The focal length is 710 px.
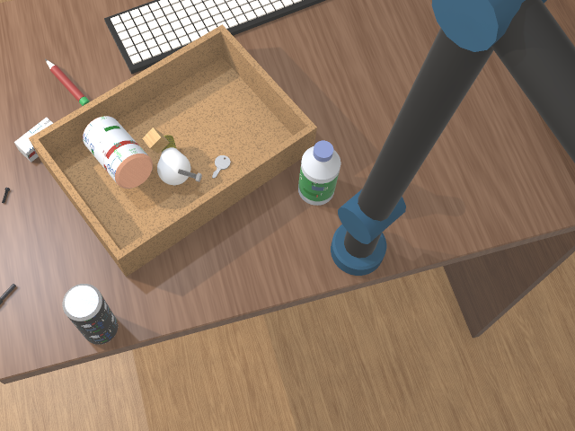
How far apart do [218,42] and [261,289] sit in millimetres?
447

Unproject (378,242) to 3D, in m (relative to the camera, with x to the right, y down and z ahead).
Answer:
(0.143, 0.043, 1.116)

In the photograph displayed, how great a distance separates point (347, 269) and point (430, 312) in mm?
822

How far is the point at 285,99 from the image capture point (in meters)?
1.171

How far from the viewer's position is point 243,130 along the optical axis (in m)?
1.226

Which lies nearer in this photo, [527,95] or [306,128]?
[527,95]

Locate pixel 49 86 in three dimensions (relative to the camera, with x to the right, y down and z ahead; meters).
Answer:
(-0.420, -0.228, 1.249)

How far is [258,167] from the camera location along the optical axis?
3.674 ft

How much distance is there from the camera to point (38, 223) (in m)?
1.141

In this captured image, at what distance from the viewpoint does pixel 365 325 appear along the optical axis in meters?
1.843

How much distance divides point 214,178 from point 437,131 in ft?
1.732

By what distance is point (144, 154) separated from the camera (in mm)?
1104

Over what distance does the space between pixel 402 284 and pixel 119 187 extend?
37.78 inches

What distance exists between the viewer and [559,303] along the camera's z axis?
1892 millimetres

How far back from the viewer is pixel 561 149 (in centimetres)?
122.6

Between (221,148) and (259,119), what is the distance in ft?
0.284

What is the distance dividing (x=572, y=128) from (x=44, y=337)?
0.818 metres

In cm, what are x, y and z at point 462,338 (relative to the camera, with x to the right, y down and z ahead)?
(45.1, 31.7, 184.1)

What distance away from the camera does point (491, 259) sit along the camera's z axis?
1609 mm
